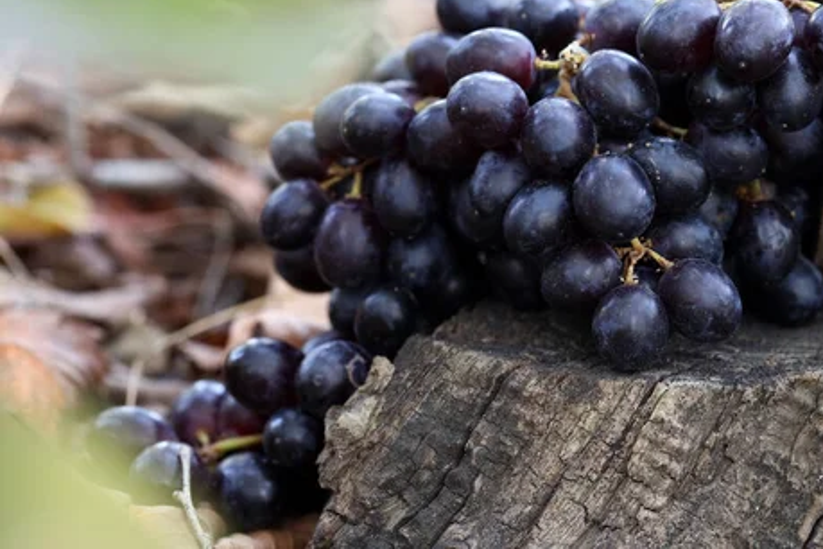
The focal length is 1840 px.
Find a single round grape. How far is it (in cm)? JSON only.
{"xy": [493, 56], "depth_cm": 46.2}
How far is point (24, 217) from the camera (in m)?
0.641
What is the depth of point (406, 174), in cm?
47.3
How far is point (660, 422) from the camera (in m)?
0.434
